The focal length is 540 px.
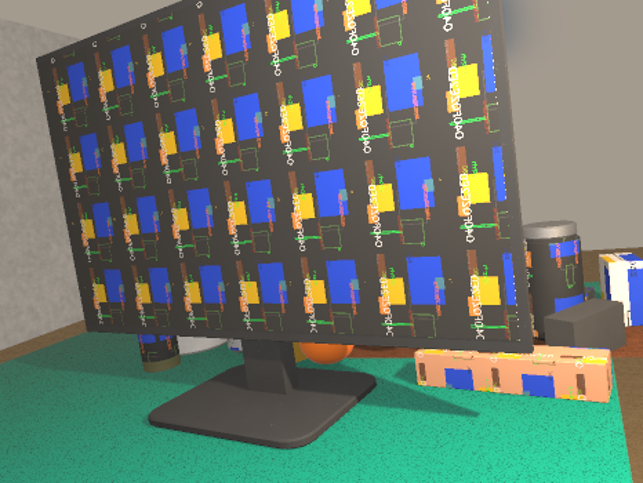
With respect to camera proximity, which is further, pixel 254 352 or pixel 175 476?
pixel 254 352

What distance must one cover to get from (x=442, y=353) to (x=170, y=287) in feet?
1.089

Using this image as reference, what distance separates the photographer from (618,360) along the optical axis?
2.256 meters

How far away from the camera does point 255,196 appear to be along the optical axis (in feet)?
1.879

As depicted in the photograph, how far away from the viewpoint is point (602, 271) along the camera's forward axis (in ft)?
2.388

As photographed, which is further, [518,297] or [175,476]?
[175,476]

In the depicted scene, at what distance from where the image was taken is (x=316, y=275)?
547 mm

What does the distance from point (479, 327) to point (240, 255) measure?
0.882ft

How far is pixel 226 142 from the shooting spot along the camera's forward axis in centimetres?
58.2

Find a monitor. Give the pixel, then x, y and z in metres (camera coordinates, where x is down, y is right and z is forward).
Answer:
(301,170), at (-0.070, -0.019, 0.536)

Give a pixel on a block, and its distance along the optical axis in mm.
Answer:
[588, 326], 588 mm

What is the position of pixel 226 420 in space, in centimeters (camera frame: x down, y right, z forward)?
(18.4, -9.7, 56.4)

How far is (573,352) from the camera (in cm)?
53.0

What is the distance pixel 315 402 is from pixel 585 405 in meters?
0.267

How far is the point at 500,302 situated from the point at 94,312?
0.556 m

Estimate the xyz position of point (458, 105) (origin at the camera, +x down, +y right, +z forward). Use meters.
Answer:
(-0.112, 0.114, 0.442)

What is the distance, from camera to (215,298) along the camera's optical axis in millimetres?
629

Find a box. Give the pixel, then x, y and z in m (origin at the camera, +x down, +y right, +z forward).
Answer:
(625, 284), at (0.056, 0.395, 0.682)

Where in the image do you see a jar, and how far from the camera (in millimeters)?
(552, 269), 653 millimeters

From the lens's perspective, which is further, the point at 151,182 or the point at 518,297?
the point at 151,182

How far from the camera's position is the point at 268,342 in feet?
2.003
